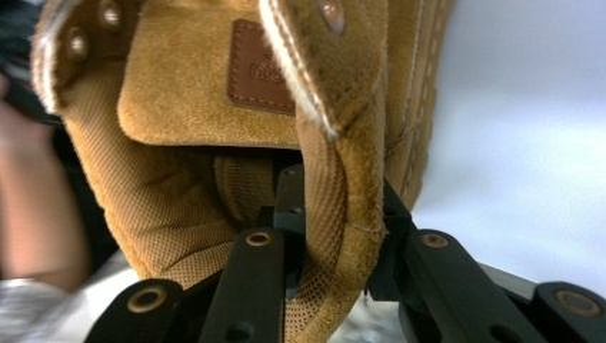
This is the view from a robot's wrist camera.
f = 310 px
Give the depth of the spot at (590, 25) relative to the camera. around 14.2 cm
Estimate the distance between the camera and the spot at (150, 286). around 6.1 cm
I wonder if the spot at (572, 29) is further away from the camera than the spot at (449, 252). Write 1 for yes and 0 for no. 1
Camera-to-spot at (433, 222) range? around 21.5 cm
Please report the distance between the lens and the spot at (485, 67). around 16.9 cm
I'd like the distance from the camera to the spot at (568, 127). around 15.9 cm
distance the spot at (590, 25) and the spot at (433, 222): around 13.3 cm
